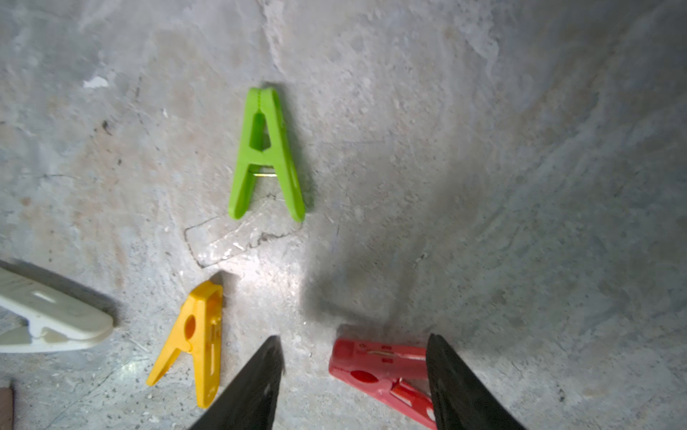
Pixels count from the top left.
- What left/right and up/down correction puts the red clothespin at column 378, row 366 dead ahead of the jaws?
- 0.5 inches to the right, 0.5 inches down
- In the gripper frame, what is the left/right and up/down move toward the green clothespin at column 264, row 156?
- 1.3 inches to the left, 2.5 inches up
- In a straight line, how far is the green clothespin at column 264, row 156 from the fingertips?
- 3.1 inches
